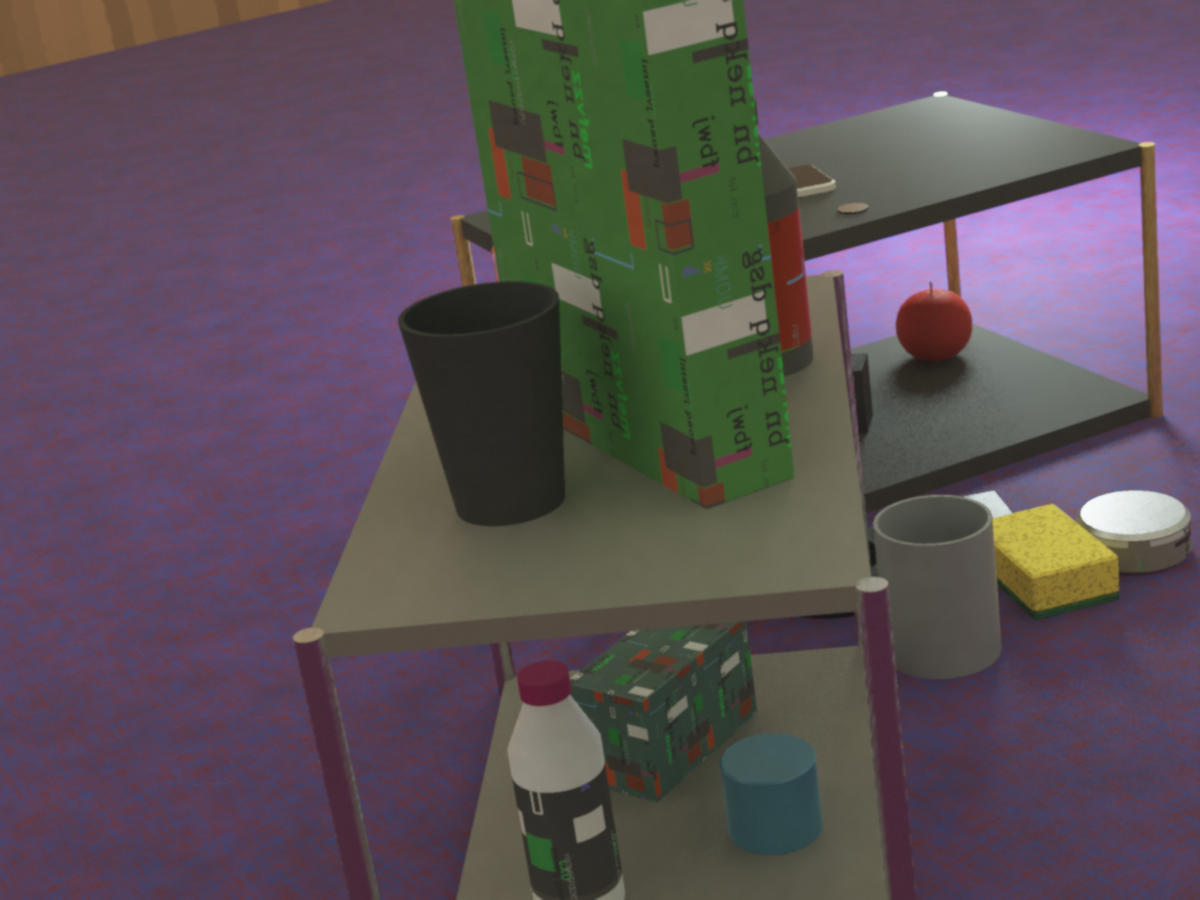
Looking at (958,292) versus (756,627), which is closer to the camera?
(756,627)

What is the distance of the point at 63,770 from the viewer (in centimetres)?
146.9

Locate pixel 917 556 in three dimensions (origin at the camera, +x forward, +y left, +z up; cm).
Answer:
(138.7, -21.8, -7.3)

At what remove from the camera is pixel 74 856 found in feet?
4.46

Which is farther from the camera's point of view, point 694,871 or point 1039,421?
point 1039,421

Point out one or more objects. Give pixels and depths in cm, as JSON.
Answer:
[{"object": "bottle", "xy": [562, 792], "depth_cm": 115.3}, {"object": "mug", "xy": [940, 584], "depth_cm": 139.2}]

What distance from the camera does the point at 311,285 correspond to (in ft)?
8.29

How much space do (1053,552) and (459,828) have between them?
1.616 ft

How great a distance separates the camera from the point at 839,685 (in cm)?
140.5

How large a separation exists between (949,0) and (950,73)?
583 millimetres

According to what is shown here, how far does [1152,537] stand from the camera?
1.51m

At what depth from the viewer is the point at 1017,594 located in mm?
1500

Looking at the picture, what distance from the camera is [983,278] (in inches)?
86.77

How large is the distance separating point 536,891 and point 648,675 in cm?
17.1

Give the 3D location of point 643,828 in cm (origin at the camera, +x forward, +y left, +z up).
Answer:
(127.3, -2.7, -23.9)

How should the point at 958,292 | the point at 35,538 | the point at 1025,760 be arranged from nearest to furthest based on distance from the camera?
the point at 1025,760 → the point at 35,538 → the point at 958,292

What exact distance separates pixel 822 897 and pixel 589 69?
50.6 centimetres

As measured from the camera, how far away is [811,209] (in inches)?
65.32
